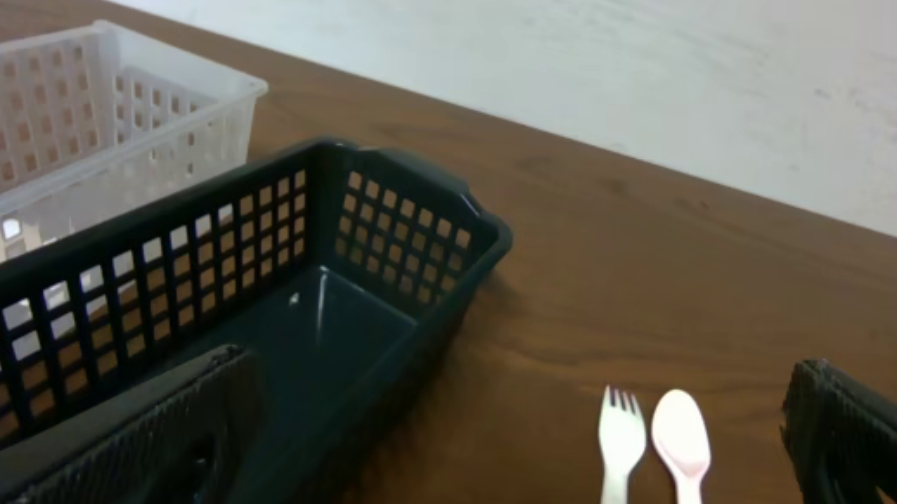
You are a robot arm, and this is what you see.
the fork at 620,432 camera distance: 30.6 centimeters.
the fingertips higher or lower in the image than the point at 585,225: Lower.
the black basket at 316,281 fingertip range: 27.2 centimeters.
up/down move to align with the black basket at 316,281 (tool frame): Down: 11.8 centimeters.
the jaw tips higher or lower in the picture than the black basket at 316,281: Lower.
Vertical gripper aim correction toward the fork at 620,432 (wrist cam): Down.
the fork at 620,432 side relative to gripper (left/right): Right.
